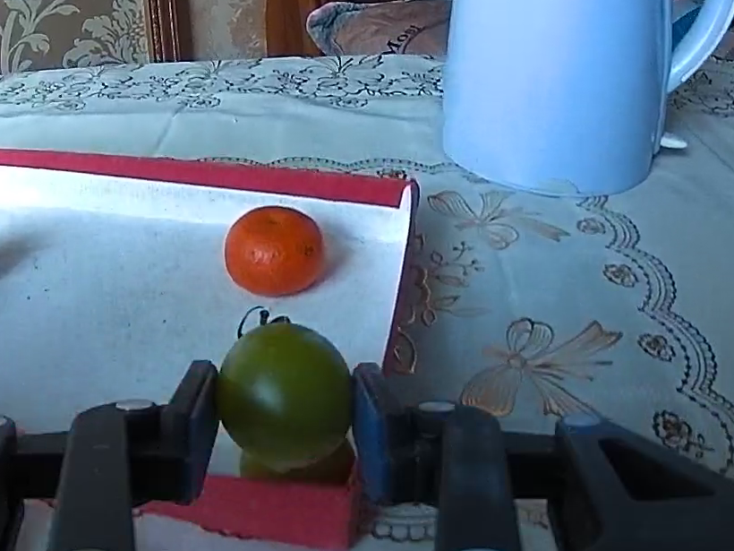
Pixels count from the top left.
Operator: Moving straight at a fixed speed, which of the green tomato at x=285, y=397 or the pale blue kettle would take the camera fewer seconds to touch?
Robot: the green tomato
Operator: Slicing the image top to bottom at a point between the pale blue kettle and the orange mandarin at x=274, y=250, would the pale blue kettle be in the left or right half?
Robot: right
Operator: If the camera faces along -z, as in OpenGL, which would have the larger z coordinate, the green tomato at x=285, y=397 or the pale blue kettle?
Robot: the green tomato
Operator: Which one, the pale blue kettle or the orange mandarin at x=274, y=250, is not the leftmost of the two?
Robot: the pale blue kettle
Operator: If held right in front of the wrist camera, which would block less of the view, the pale blue kettle or the orange mandarin at x=274, y=250?
Robot: the orange mandarin
